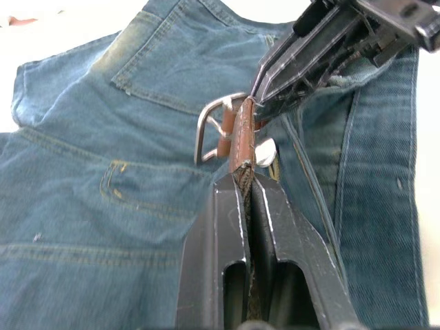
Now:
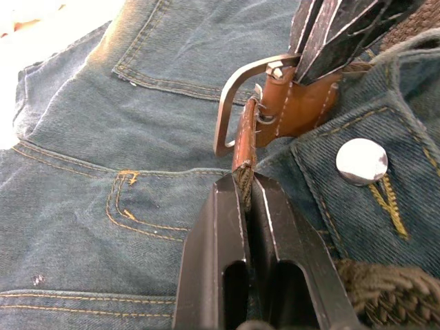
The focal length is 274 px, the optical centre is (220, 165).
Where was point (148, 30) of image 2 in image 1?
[145, 51]
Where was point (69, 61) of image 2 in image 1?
[67, 64]
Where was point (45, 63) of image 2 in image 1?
[44, 63]
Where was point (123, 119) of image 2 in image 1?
[118, 120]
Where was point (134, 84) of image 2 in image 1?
[129, 93]
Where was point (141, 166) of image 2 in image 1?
[130, 158]
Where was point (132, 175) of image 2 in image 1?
[123, 164]
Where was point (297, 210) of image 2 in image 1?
on the gripper
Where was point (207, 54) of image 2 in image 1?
[191, 79]
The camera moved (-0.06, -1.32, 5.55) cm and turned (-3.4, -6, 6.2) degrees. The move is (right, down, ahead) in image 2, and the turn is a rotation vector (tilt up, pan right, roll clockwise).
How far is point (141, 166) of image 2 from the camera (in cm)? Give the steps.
Match in image 1: (130, 158)
Lens distortion: small
With the camera's turn undone = (130, 158) rotated by (3.4, 6, -6.2) degrees = (160, 150)
Disparity in x = 160 - 141 = 19 px
Pixels from centre = 160 - 220 = -60 px
Depth = (focal length * move right - pixels from centre * move ahead) / disparity = (274 * (-0.06) - (-60) * 5.55) / 19 = (-16.44 - (-333)) / 19 = 316.56 / 19 = 16.7 cm
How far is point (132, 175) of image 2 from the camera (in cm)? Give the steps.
Match in image 1: (123, 164)
Lens distortion: small
With the camera's turn undone = (123, 164) rotated by (3.4, 6, -6.2) degrees = (154, 157)
Disparity in x = 154 - 132 = 22 px
Pixels from centre = 154 - 220 = -66 px
Depth = (focal length * move right - pixels from centre * move ahead) / disparity = (274 * (-0.06) - (-66) * 5.55) / 22 = (-16.44 - (-366.3)) / 22 = 349.86 / 22 = 15.9 cm
